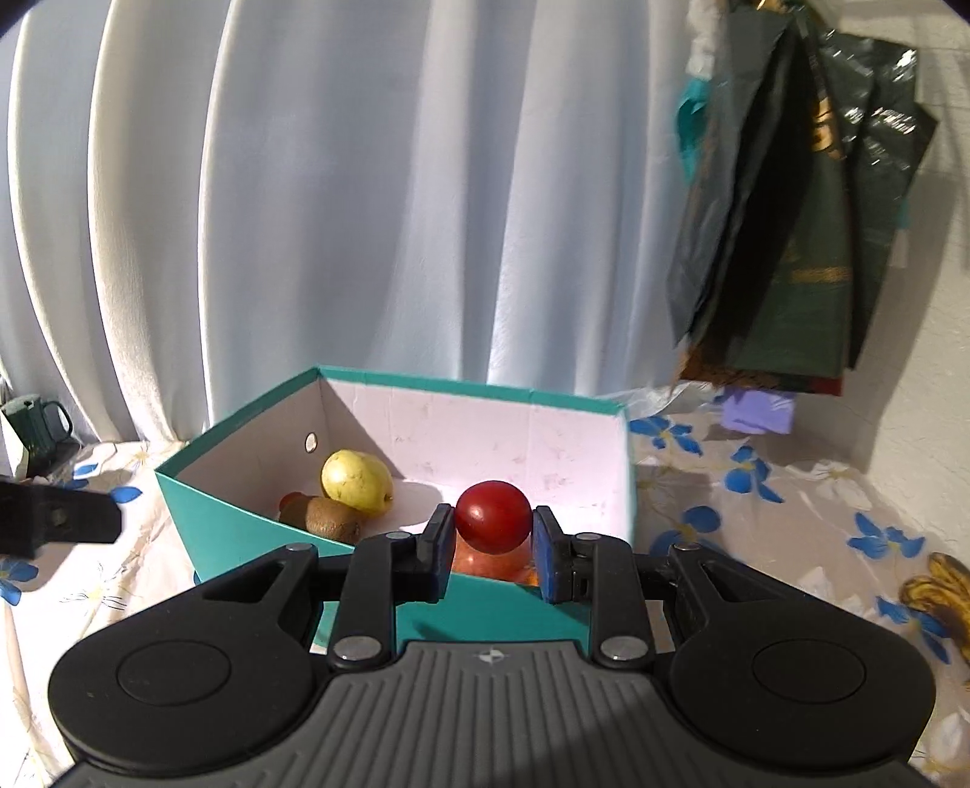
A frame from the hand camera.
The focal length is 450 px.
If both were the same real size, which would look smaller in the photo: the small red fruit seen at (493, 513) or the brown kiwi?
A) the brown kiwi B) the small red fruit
A)
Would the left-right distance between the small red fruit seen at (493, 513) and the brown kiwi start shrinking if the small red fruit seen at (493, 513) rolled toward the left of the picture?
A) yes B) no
A)
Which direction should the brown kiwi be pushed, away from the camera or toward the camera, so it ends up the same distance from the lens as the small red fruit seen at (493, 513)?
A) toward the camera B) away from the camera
A)
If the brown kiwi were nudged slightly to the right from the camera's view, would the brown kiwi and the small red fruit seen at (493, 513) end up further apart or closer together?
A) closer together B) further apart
A)
